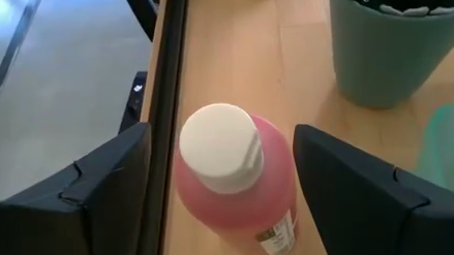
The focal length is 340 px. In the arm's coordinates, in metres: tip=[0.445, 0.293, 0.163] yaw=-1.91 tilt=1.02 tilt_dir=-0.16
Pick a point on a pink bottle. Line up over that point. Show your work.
Pink bottle: at (231, 169)
Spot straight below the gripper: (223, 142)
Offset right in the image: about 0.001 m
Offset up in the image: about -0.009 m
Image right, in the arm's axes = (cos(yaw), sin(yaw)) = (cos(-1.91), sin(-1.91)) = (-0.333, -0.943)
Image up, in the arm's axes = (-sin(yaw), cos(yaw)) = (0.943, -0.333)
Move = offset right * image right + offset up * image up = 0.001 * (-0.333, -0.943) + (-0.009) * (0.943, -0.333) = (-0.009, 0.002) m
Target = tip + move = (0.445, 0.293) + (-0.009, 0.002) = (0.436, 0.295) m
Distance to move = sqrt((-0.009)^2 + 0.002^2) = 0.009 m
Already lined up (within 0.02 m)? 0.009 < 0.02, so yes
